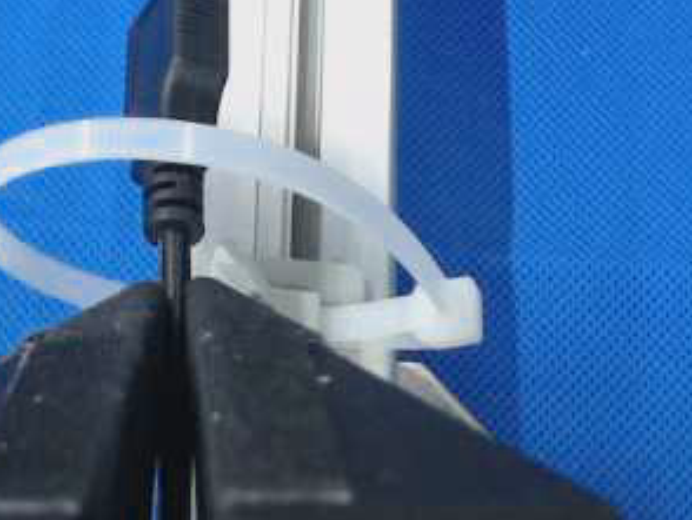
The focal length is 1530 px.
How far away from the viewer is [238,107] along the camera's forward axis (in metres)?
0.212

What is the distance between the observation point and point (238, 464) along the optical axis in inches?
3.54

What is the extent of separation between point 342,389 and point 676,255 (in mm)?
142

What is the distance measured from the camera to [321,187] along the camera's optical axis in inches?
6.26

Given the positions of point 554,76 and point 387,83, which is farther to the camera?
point 554,76

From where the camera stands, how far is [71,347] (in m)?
0.124

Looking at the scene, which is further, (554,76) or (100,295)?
(554,76)

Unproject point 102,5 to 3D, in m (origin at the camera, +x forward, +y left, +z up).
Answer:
(0.252, 0.040, 0.042)

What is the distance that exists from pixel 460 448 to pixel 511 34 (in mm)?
171

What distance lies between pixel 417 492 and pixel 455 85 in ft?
0.565

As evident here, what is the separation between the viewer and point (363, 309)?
7.58 inches

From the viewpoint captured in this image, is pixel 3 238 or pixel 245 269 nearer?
pixel 3 238

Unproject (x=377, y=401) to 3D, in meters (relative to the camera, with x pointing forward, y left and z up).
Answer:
(0.107, -0.002, -0.010)

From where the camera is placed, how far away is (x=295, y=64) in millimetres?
220

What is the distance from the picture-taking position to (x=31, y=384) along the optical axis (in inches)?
4.37

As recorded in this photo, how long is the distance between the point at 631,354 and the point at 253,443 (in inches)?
5.81

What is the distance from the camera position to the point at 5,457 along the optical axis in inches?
3.58
